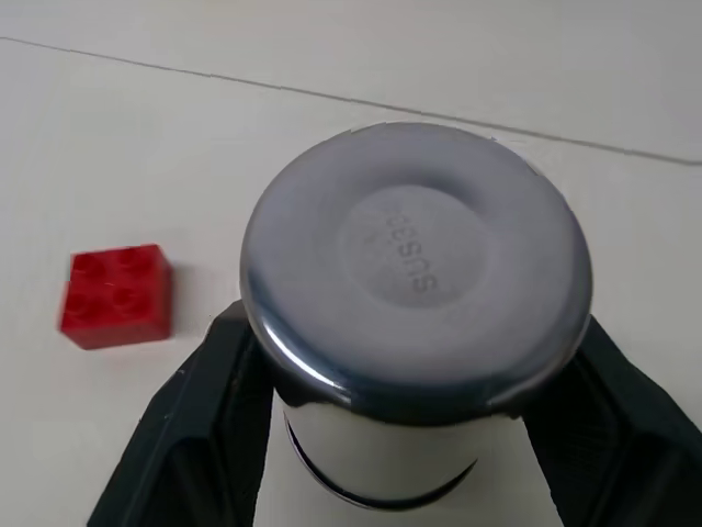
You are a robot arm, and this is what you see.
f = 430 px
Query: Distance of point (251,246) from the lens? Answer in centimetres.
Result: 6.3 centimetres from the camera.
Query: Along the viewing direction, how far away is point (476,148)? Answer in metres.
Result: The depth is 0.069 metres.
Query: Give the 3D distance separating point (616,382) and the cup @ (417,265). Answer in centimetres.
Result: About 3.4 centimetres.
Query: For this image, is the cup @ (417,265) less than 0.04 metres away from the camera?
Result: No.
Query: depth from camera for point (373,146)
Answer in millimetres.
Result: About 70 millimetres.
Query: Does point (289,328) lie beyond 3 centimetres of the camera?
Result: Yes.
